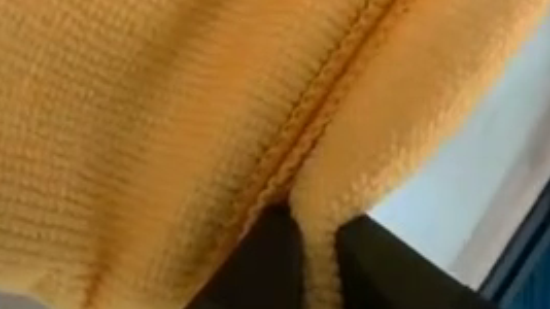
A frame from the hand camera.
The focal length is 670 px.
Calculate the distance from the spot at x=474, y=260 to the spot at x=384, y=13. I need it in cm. 11.9 cm.
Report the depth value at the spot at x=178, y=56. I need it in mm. 111 mm.
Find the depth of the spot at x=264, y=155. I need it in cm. 10.9 cm.
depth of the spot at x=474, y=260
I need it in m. 0.209 m.
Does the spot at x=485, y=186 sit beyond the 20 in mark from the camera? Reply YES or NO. NO.
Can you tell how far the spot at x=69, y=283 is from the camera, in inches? 4.4 in.
